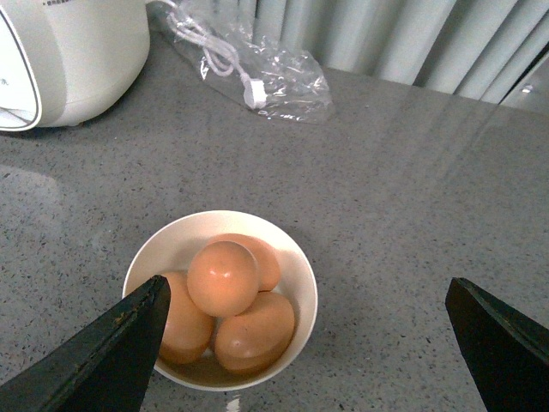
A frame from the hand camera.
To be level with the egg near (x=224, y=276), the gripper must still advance 2.5 in.
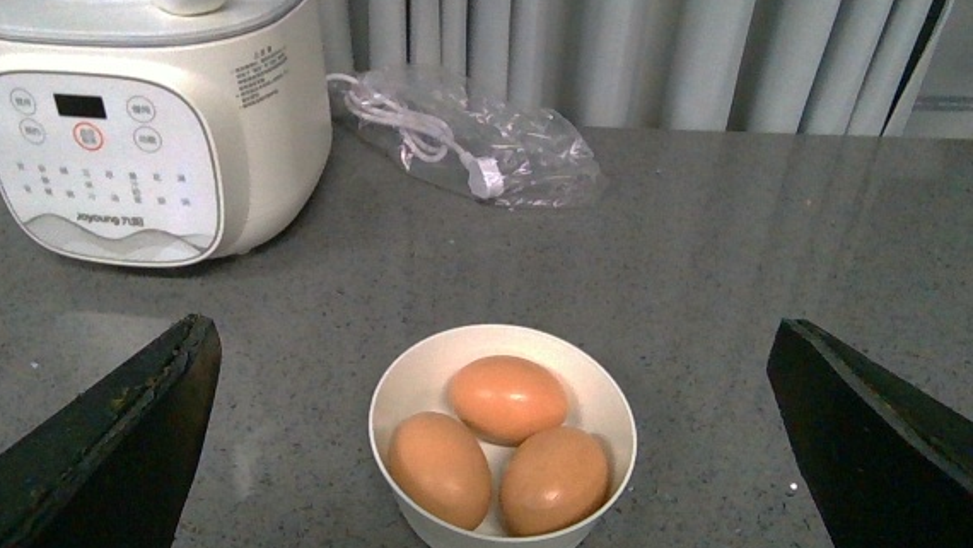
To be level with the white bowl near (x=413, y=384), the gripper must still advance 6.5 in.
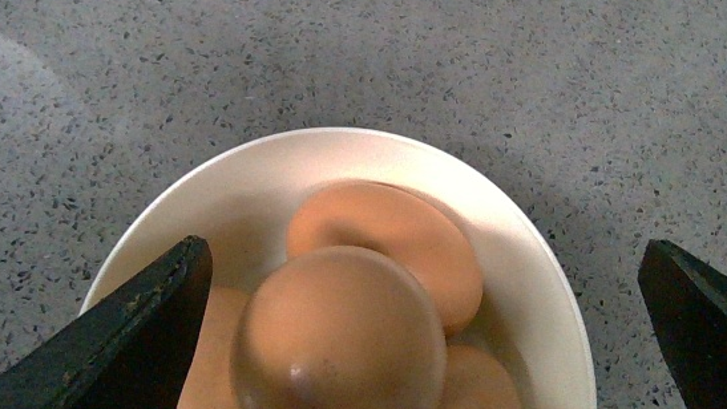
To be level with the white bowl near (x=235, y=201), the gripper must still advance 1.5 in.
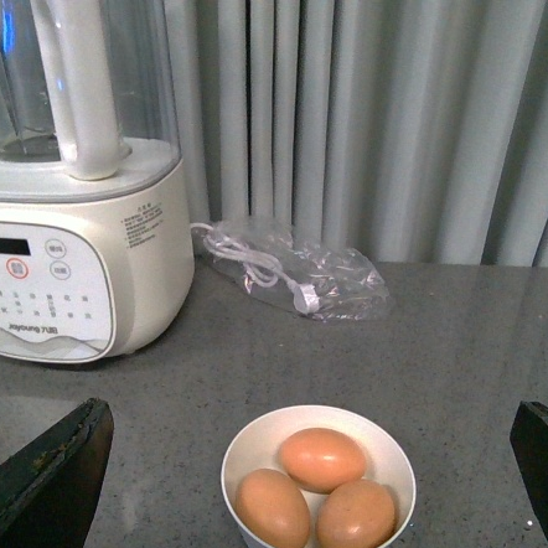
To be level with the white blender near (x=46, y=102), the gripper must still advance 14.1 in.
